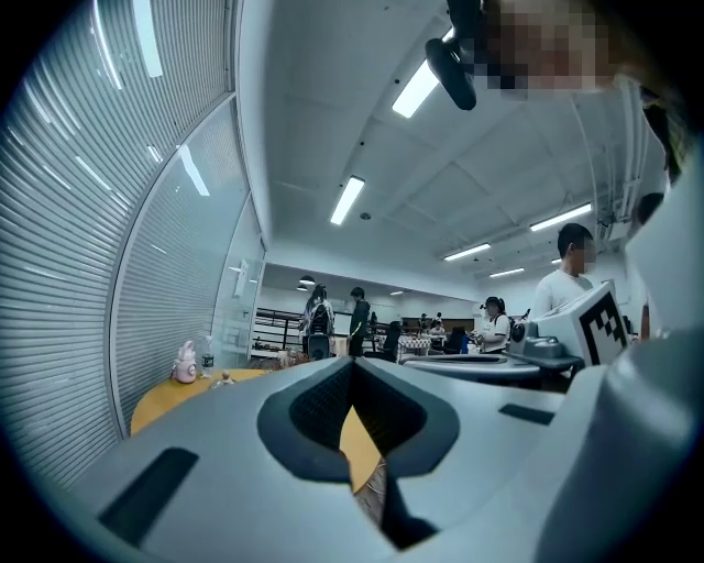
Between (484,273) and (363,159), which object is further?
(484,273)

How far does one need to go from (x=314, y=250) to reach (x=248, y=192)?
245.3cm

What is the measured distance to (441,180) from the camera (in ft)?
8.59

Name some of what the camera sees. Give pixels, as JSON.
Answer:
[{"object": "pink figurine", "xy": [185, 361]}]

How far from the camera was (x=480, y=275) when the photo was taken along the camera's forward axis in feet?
18.94

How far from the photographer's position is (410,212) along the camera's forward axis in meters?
3.69

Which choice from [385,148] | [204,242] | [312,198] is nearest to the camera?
[204,242]

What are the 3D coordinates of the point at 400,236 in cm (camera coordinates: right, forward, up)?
(144.6, 476.4, 126.8)

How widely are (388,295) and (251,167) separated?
5421 millimetres

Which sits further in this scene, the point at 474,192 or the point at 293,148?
the point at 474,192

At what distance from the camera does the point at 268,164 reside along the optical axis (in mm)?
1851

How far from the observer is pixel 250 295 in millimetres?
2634

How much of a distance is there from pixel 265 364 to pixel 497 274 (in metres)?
7.70

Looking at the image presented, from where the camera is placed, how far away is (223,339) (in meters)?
1.56

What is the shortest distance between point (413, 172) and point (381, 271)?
2.62 metres

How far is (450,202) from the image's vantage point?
10.224 feet

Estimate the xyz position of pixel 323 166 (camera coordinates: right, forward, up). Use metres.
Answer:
(-0.504, 2.589, 2.000)

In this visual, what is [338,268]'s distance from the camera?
409.6 cm
